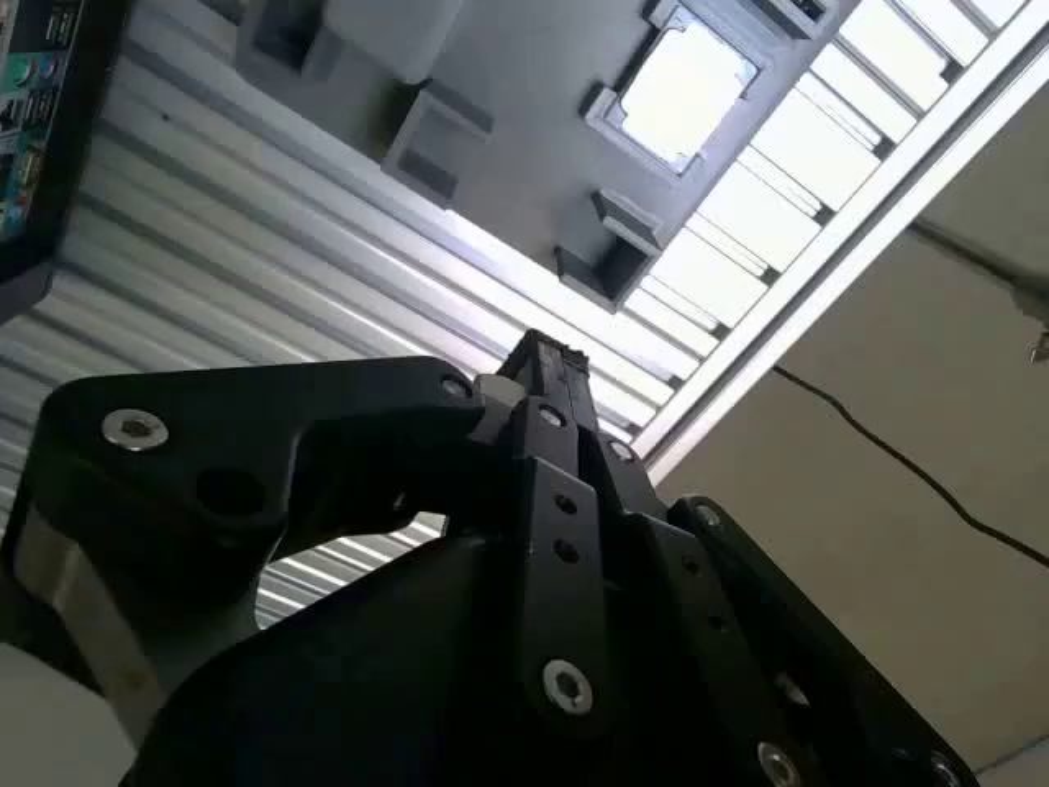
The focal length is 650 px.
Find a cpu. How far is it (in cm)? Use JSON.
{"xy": [687, 90], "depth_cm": 28.1}
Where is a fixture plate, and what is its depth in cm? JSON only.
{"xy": [541, 68], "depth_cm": 28.9}
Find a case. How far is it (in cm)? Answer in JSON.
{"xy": [33, 99], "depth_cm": 26.4}
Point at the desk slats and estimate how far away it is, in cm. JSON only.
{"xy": [248, 246], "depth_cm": 33.6}
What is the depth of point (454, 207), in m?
0.323
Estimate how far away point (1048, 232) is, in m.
0.646
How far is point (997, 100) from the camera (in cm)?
30.3
